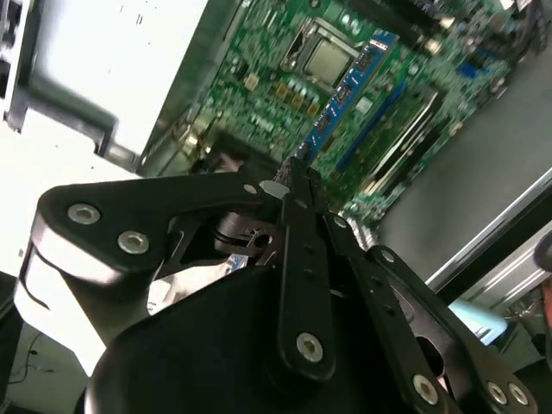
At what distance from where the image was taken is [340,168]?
37.4cm

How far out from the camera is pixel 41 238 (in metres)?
0.071

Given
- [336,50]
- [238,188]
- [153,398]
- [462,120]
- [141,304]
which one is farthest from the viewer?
[462,120]

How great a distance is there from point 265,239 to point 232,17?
273 mm

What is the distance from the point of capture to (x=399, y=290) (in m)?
0.112

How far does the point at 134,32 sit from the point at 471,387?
22.3cm

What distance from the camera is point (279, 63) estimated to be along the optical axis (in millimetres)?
333

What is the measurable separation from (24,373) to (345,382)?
2407 mm

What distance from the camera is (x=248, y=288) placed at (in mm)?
83

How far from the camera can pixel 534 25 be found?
262 mm

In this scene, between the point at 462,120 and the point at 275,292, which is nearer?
the point at 275,292

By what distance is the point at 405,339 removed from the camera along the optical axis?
0.261 ft

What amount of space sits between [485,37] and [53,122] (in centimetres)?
36.2

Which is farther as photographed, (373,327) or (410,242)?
(410,242)

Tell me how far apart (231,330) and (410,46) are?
1.094 ft

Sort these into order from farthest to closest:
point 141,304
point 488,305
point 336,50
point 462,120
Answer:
1. point 488,305
2. point 462,120
3. point 336,50
4. point 141,304

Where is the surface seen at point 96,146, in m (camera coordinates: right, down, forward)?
(-0.115, -0.037, 0.219)

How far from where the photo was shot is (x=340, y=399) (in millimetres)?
67

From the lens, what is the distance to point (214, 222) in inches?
4.36

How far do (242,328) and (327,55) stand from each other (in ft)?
1.007

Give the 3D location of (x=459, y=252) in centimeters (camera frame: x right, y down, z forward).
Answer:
(13.8, 3.6, 25.5)

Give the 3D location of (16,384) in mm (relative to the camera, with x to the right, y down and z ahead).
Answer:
(-1435, 1001, 1882)

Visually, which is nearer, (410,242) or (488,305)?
(410,242)
